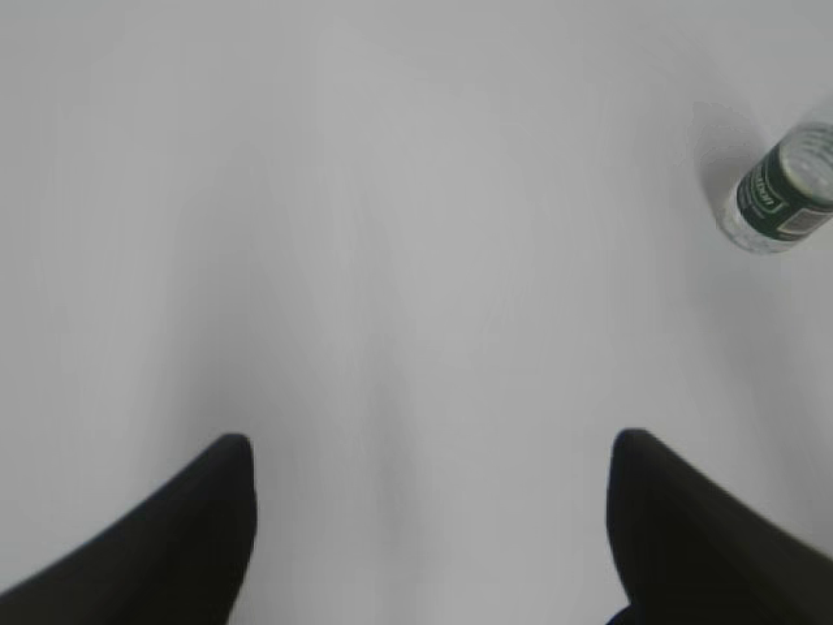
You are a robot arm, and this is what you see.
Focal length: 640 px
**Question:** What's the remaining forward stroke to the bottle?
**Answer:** around 0.326 meters

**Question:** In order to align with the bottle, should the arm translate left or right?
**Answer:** right

